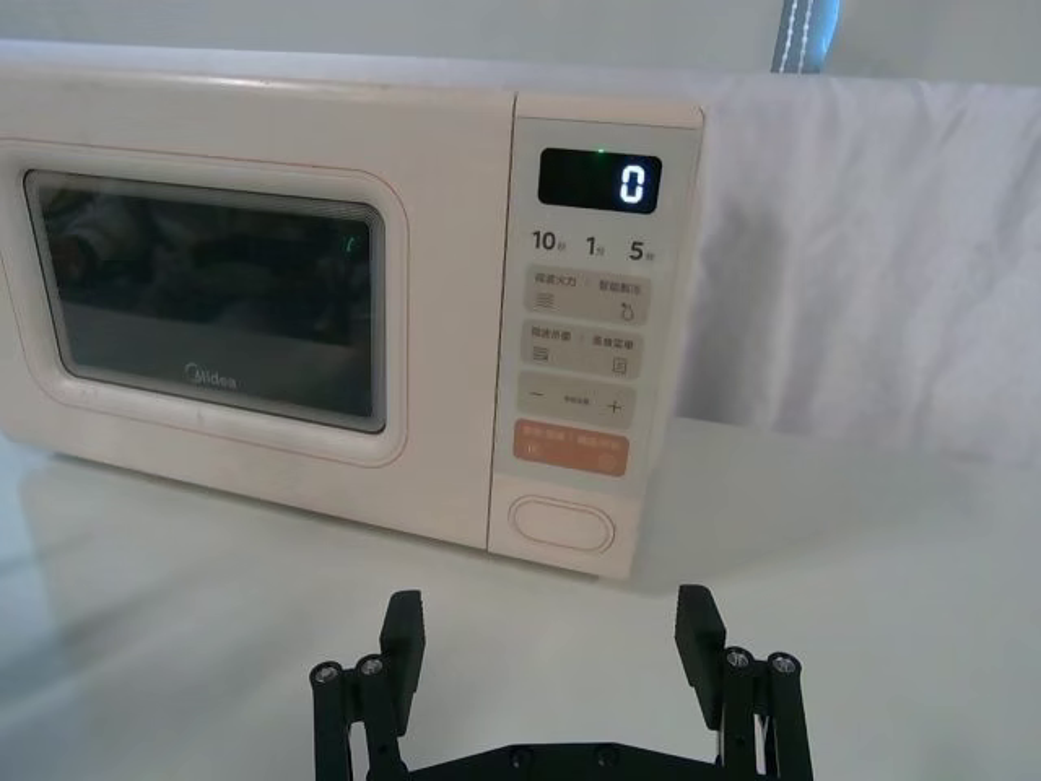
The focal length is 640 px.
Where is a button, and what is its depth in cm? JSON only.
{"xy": [550, 521], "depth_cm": 34.8}
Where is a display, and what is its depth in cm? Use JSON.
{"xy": [602, 179], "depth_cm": 27.8}
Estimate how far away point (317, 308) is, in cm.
34.5
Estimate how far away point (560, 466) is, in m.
0.335
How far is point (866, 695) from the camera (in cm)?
30.9
